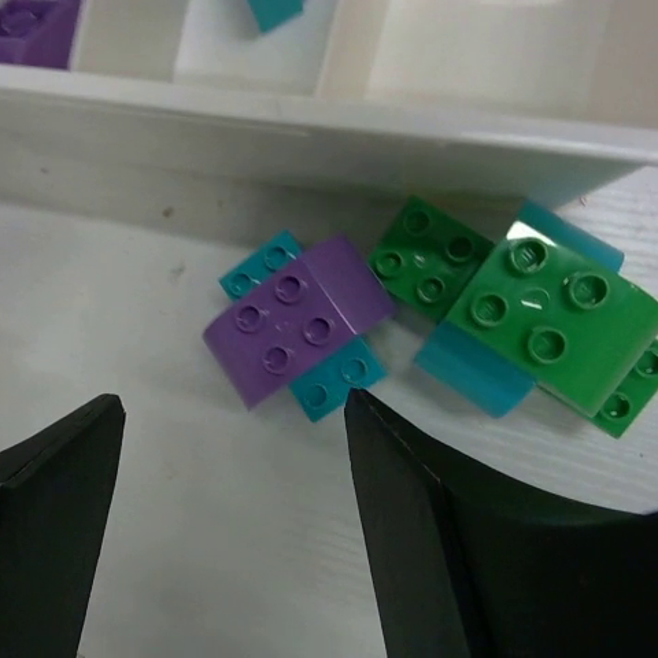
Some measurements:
How much reach is still needed along the approach axis to get level with the purple brick seen at [324, 300]?
about 0.036 m

What's the forward offset of the small teal brick seen at [321, 390] from the fingertips along the tool axis?
about 0.024 m

How much do the fingers need to go left or right to get in line with the small teal brick seen at [321, 390]?
right: 0.029 m

How far left/right must the TCP travel to sit in line with the purple brick seen at [324, 300]?
right: 0.028 m

